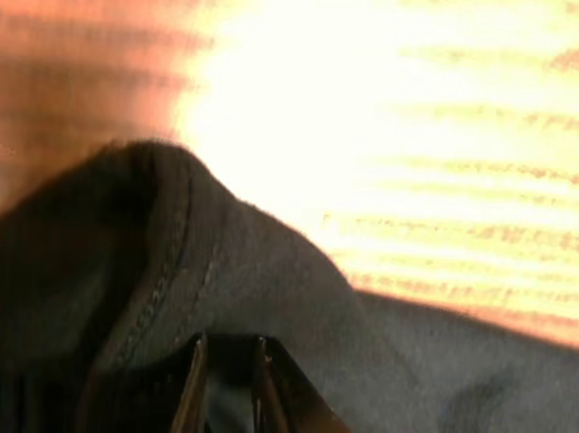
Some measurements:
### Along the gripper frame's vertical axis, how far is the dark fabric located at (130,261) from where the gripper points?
Should be 2.0 centimeters up.

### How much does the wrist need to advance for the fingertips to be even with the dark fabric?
That'd be 0.7 centimeters.

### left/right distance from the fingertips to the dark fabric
From here, 2.2 centimeters to the left.

